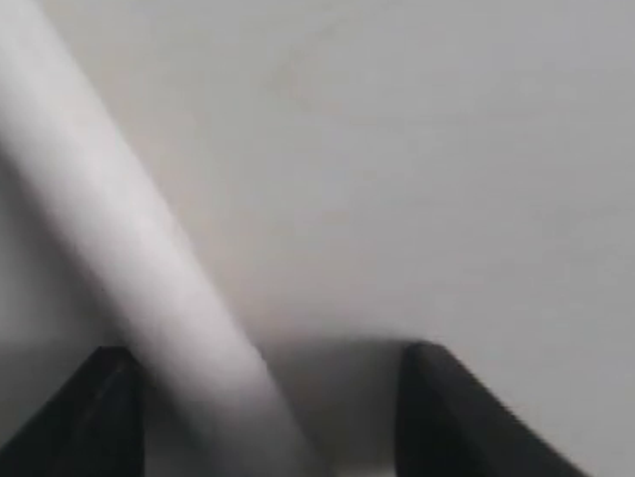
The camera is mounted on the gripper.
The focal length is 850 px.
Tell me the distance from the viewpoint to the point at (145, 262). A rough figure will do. 5 inches
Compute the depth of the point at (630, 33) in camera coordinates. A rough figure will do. 4 inches
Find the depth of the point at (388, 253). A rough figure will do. 5 inches
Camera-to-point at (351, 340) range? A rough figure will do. 5 inches
